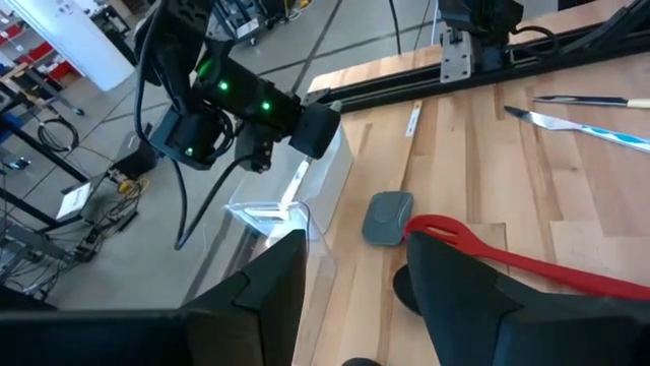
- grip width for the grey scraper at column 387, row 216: 5.9 centimeters.
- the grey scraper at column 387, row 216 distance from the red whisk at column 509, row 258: 15.6 centimeters.
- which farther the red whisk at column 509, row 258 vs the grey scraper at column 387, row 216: The grey scraper.
